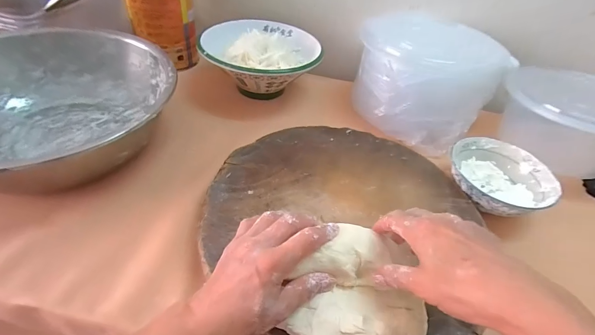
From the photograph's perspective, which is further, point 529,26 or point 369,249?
point 529,26

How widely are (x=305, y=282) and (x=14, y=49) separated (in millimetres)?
595

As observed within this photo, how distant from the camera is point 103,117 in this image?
540 mm

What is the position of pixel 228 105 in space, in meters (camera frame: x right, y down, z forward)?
(-0.129, -0.115, 0.580)

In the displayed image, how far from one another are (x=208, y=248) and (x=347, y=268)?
0.158 m

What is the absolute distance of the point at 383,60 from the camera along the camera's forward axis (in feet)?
1.752

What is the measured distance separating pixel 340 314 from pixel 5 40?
63.0 cm

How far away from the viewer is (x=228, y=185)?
0.406 meters

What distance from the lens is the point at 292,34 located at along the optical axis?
68.7cm

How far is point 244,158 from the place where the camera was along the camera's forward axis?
17.49 inches

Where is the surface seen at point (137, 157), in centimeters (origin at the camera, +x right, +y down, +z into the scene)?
(-23.1, -1.4, 44.5)

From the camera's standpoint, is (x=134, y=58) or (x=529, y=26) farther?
(x=529, y=26)

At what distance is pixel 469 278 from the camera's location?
20.6 cm

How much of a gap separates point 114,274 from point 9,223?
0.506 ft

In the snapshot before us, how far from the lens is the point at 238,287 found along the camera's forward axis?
0.241 meters

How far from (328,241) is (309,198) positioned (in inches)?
5.44

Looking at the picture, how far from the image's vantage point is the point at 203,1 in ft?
2.285

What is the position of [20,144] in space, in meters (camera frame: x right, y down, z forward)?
(-0.423, -0.035, 0.473)

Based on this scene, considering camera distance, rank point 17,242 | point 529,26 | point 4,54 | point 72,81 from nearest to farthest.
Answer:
point 17,242 → point 4,54 → point 72,81 → point 529,26

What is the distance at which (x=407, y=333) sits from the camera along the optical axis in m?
0.272

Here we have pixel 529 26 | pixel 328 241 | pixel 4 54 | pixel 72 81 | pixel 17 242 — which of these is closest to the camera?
pixel 328 241

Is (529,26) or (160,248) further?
(529,26)

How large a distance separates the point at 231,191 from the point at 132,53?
0.331m
